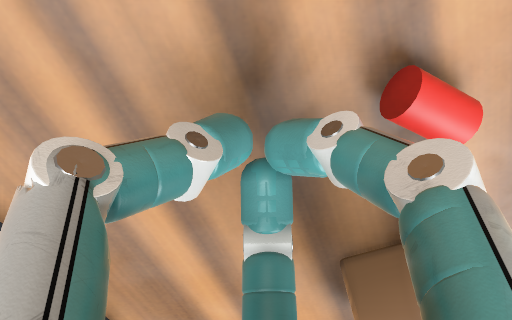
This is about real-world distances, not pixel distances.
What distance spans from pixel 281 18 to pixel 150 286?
15.4cm

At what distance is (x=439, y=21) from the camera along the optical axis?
5.14 inches

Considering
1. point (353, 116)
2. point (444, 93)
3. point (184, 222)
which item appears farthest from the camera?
point (184, 222)

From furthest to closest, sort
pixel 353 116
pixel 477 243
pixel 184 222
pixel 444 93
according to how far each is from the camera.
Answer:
pixel 184 222
pixel 444 93
pixel 353 116
pixel 477 243

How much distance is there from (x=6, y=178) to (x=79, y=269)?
0.407 feet

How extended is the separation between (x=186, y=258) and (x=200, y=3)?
125 mm

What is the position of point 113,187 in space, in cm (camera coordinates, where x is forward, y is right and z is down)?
(7.9, -2.9, 0.6)

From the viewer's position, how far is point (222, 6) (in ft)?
0.407

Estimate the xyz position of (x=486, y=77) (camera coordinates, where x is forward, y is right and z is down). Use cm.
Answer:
(14.4, 8.5, -3.0)

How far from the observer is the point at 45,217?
0.066 metres

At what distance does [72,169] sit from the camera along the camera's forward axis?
0.248ft

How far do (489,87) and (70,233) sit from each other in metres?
0.149

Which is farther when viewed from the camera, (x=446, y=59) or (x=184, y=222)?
(x=184, y=222)

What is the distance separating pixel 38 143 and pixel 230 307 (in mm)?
136

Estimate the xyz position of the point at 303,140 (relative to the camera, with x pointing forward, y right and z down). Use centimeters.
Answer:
(11.4, 1.4, -0.6)

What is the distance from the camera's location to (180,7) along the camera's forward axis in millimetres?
124

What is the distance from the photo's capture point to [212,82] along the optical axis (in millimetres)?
140

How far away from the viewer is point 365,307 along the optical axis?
17.7 cm

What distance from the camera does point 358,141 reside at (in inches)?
3.83

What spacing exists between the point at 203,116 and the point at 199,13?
3.8 centimetres

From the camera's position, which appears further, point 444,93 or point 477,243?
point 444,93

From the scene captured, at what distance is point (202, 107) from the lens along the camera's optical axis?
0.477ft
